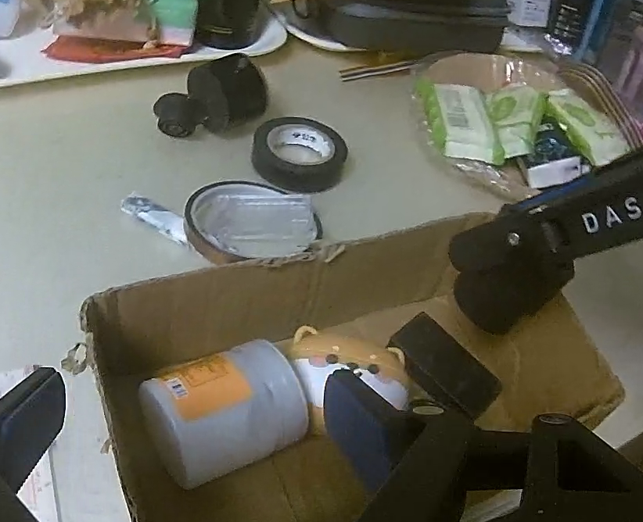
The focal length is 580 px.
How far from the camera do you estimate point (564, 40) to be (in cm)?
70.6

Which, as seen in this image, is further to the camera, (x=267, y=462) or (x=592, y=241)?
(x=267, y=462)

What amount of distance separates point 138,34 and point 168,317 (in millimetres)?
341

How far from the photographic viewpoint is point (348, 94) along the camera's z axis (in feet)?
1.758

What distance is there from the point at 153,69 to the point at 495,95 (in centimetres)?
32.9

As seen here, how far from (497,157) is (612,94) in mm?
210

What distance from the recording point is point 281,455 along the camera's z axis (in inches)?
11.09

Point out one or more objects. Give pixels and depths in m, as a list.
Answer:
- black tape roll (297, 153): 0.458 m
- cardboard box (264, 287): 0.287 m
- orange label (223, 412): 0.238 m

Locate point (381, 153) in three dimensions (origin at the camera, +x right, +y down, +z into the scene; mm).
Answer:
(52, -89, 481)

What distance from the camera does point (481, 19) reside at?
21.75 inches

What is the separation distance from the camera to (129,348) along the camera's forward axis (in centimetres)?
27.2

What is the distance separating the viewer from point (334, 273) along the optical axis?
30.5 centimetres

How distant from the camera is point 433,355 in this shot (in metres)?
0.311

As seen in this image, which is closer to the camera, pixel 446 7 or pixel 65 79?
pixel 65 79

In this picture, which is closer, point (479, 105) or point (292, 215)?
point (292, 215)

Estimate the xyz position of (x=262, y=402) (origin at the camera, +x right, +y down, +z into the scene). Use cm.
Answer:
(-2.4, 6.1, 24.8)

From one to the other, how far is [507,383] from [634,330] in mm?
154

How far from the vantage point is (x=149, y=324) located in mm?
268
